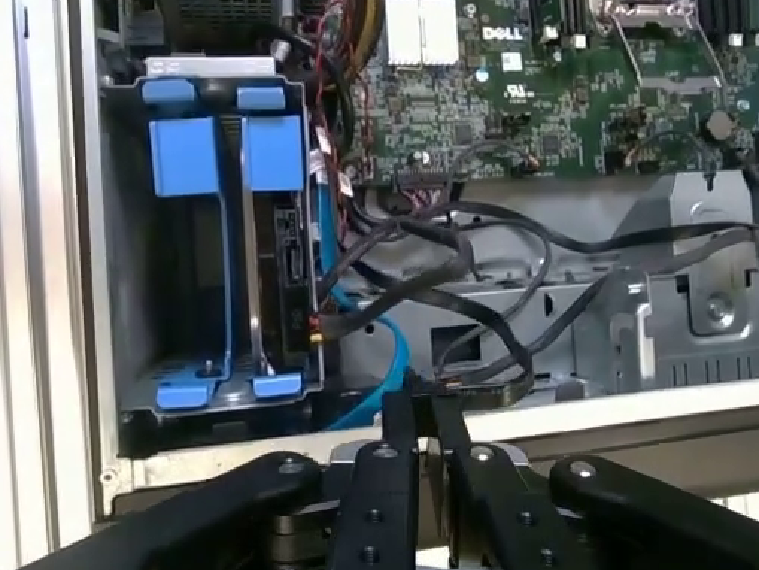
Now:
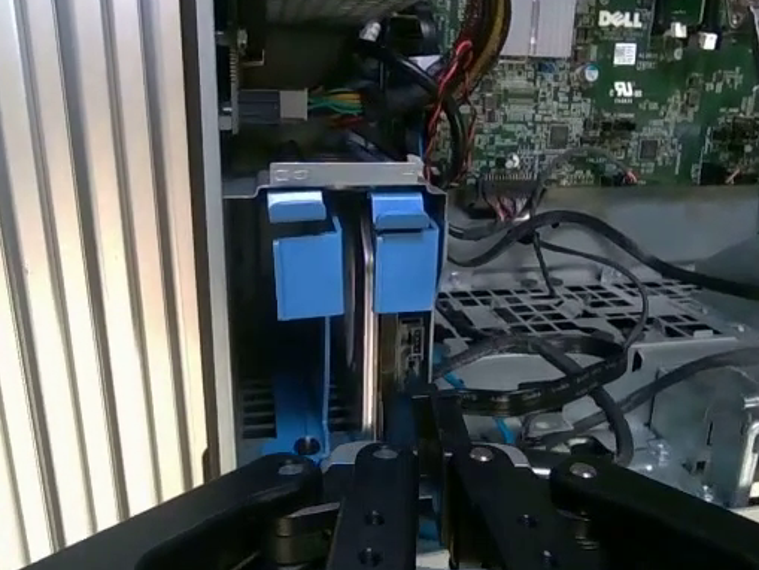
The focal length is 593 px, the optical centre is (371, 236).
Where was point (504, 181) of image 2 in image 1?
[417, 174]
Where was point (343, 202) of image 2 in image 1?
[215, 102]
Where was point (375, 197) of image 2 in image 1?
[240, 90]
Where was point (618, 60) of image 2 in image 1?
[506, 67]
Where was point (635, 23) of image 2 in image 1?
[516, 36]
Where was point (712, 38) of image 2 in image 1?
[581, 38]
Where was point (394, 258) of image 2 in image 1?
[259, 139]
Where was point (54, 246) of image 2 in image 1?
out of view
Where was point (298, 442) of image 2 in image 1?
[200, 370]
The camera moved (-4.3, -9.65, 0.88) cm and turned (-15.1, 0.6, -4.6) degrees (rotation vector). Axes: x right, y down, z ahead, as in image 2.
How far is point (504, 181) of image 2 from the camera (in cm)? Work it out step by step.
Match in image 1: (417, 174)
Lens distortion: small
Corrected for the turn = (417, 174) rotated by (15.1, -0.6, 4.6) degrees = (425, 12)
Parallax in y = 12 - 181 = -169 px
Pixels from centre = 12 - 236 = -224 px
Depth = (focal length * move down - pixels from centre * move ahead) / parallax = (593 * (-9.65) - (-224) * 0.88) / (-169) = (-5722.45 - (-197.12)) / (-169) = -5525.33 / (-169) = 32.7 cm
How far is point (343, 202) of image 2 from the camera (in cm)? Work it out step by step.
Match in image 1: (215, 102)
Lens distortion: small
Corrected for the turn = (215, 102) rotated by (15.1, -0.6, 4.6) degrees = (211, -92)
Parallax in y = -92 - 202 = -294 px
Pixels from centre = -92 - 236 = -328 px
Depth = (focal length * move down - pixels from centre * move ahead) / parallax = (593 * (-9.65) - (-328) * 0.88) / (-294) = (-5722.45 - (-288.64)) / (-294) = -5433.81 / (-294) = 18.5 cm
